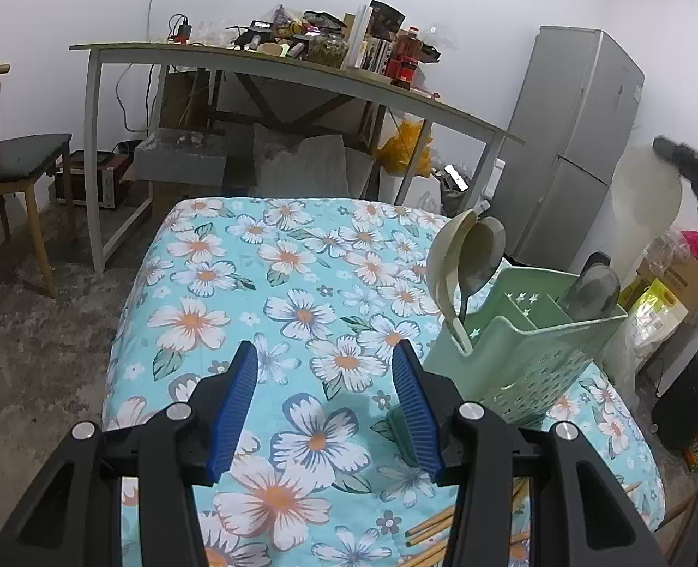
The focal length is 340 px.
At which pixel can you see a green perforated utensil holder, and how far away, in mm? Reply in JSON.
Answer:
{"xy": [525, 351], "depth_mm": 162}

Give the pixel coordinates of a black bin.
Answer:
(695, 400)

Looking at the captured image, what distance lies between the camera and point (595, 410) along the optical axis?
1.019 feet

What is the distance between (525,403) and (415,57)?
1.25 metres

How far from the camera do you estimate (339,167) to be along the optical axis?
132.1cm

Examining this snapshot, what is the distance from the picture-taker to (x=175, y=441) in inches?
2.48

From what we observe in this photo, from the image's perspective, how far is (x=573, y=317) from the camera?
0.752ft

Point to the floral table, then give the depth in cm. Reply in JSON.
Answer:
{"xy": [269, 267], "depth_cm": 35.8}

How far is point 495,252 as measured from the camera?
0.621 ft

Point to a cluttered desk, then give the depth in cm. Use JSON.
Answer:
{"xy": [296, 66], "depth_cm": 61.8}

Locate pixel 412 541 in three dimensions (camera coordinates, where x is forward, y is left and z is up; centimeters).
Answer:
(16.6, -4.4, -16.6)

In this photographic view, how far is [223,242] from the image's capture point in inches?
14.56

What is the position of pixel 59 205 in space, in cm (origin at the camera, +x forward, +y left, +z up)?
(106.8, 131.0, 34.0)

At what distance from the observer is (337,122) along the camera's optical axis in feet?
5.38

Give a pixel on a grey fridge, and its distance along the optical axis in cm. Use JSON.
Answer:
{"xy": [575, 137], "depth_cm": 146.0}

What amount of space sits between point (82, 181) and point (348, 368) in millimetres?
1479

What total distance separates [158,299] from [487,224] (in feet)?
0.88

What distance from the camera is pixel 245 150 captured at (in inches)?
47.51

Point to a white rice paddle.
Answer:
[643,197]

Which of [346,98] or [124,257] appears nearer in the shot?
[124,257]

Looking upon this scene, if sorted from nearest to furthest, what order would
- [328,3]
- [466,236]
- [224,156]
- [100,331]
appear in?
[466,236] → [100,331] → [224,156] → [328,3]

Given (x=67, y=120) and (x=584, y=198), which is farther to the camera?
(x=584, y=198)

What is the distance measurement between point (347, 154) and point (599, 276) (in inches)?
50.27
